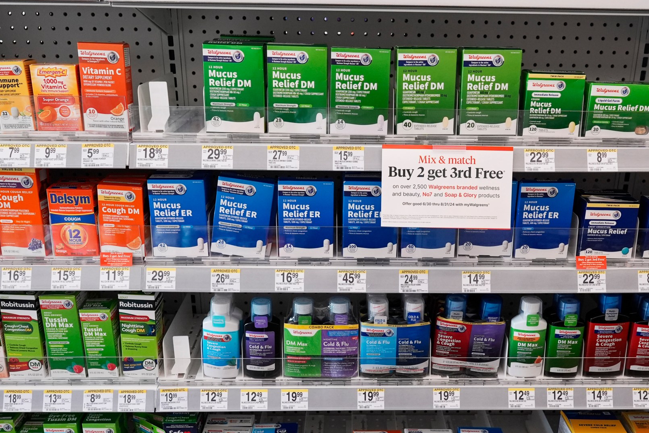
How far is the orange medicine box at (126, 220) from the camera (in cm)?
211.1
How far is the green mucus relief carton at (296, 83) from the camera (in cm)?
198.7
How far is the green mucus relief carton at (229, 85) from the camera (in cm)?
199.4
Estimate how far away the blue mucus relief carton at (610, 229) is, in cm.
217.4
